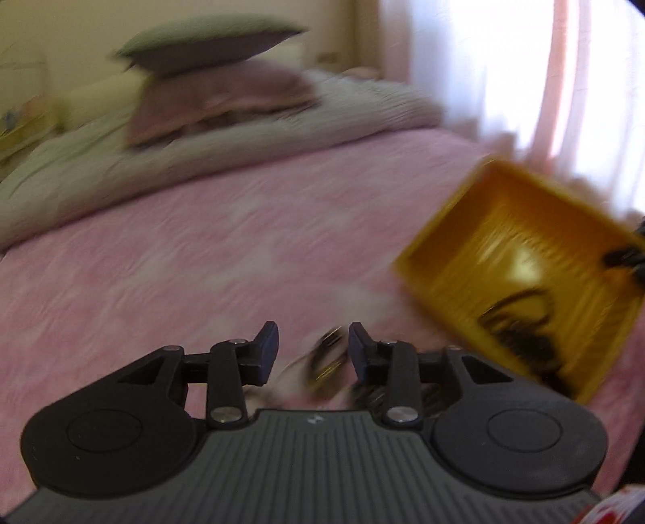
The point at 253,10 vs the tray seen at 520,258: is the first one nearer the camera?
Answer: no
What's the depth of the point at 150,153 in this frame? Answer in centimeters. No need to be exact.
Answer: 54
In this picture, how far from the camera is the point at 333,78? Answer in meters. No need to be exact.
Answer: 0.98
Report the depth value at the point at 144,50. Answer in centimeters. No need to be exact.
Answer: 42
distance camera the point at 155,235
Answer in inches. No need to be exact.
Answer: 18
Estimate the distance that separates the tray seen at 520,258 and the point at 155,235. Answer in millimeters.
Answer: 545
